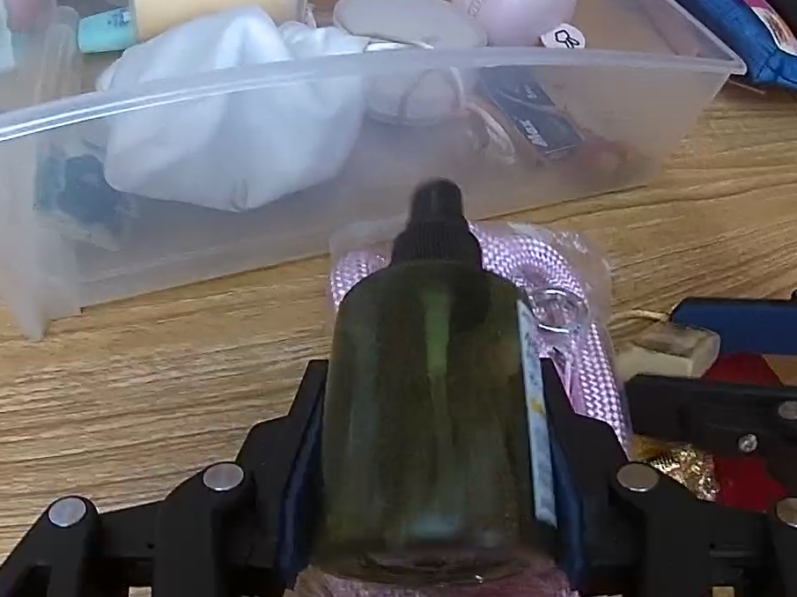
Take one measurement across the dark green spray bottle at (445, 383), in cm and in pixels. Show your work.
Physical size ≈ 3.7 cm
Edge pixels: (327, 375), (541, 390)
Size in the image = √((541 - 327)² + (390 - 375)²) = 215 px
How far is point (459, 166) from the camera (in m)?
0.16
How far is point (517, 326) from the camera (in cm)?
9.7
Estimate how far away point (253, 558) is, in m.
0.06
